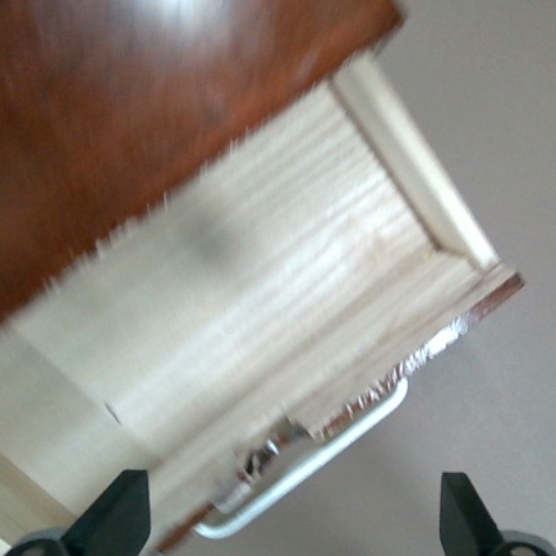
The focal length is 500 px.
The fingertips would draw level with the drawer at (257, 292) after a forward move of 6 in.
Measured against the claw, the drawer at (257, 292) lies left.
The straight-line distance between the gripper tips and the handle at (309, 458) is 5 in.
